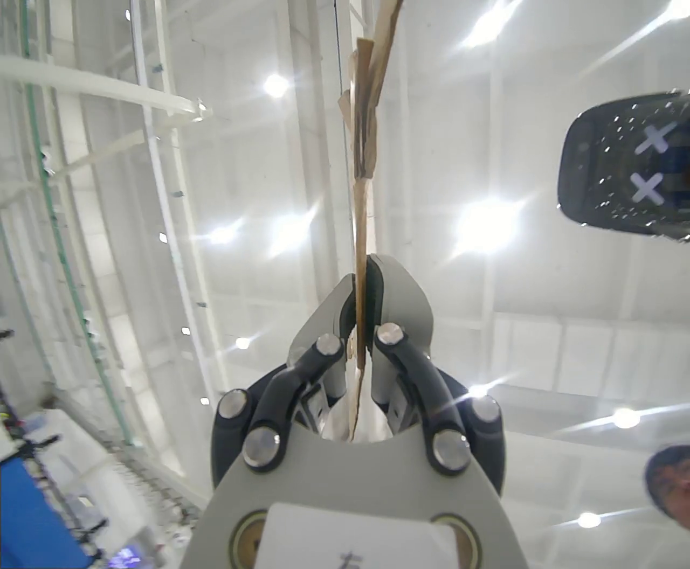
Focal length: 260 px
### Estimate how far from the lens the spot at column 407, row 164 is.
approximately 3458 millimetres

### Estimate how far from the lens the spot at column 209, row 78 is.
approximately 3732 millimetres

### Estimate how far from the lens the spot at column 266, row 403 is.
approximately 68 millimetres

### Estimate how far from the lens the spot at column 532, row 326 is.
approximately 3227 millimetres

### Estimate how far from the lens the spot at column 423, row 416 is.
approximately 67 millimetres

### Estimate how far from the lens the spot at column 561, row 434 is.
approximately 3261 millimetres

